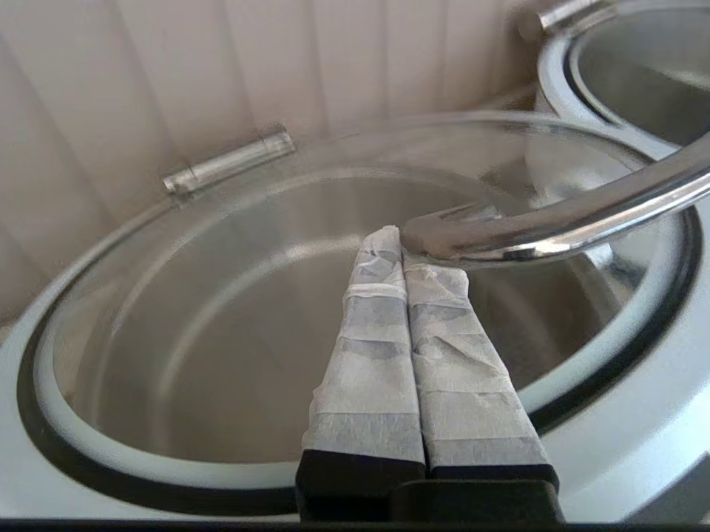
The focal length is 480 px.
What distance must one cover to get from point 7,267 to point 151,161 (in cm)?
15.4

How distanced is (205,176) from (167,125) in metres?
0.08

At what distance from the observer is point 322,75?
1.544ft

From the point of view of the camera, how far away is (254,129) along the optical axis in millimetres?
466

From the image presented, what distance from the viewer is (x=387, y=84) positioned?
519mm

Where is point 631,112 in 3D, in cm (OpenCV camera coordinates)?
(29.3, -16.2, 50.1)

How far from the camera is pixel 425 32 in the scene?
50.6cm

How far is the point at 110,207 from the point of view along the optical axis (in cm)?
43.5

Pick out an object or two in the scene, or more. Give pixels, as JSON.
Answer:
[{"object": "handle", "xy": [625, 192]}]

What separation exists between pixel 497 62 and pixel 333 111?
23.4cm

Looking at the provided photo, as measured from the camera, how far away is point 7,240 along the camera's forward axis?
1.327 ft

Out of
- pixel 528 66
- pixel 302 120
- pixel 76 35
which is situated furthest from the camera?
pixel 528 66

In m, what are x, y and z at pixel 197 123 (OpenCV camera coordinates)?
(-0.142, -0.129, 0.434)

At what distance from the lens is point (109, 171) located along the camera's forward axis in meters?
0.42

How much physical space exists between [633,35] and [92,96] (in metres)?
0.55

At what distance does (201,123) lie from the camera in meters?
0.44

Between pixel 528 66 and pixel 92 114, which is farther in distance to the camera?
pixel 528 66

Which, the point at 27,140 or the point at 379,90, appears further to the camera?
the point at 379,90
